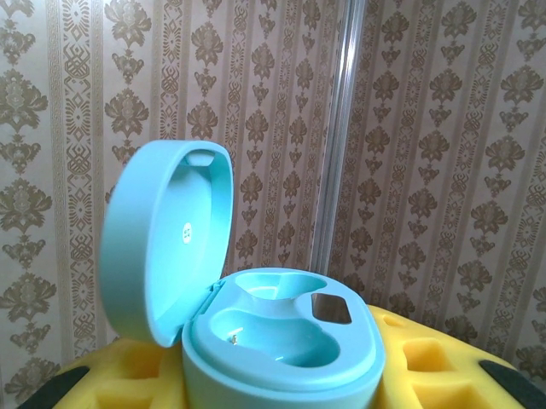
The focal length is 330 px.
depth to the spot at pixel (431, 39) (cm) = 74.7
depth to the spot at pixel (189, 83) (cm) = 58.6
depth to the spot at pixel (263, 139) (cm) = 74.7
